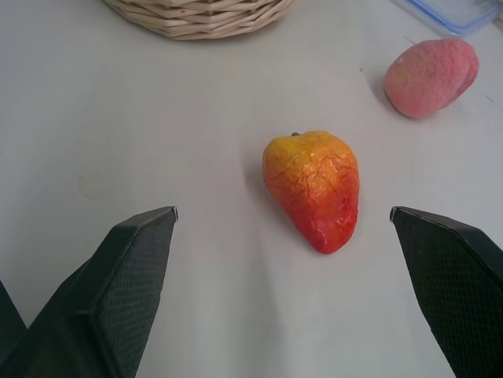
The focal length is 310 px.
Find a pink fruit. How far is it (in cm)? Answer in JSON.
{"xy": [434, 72], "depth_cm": 24.2}
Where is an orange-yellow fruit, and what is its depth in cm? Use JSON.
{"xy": [310, 168], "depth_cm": 16.8}
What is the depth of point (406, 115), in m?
0.273
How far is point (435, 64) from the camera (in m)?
0.240
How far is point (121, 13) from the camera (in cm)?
25.5
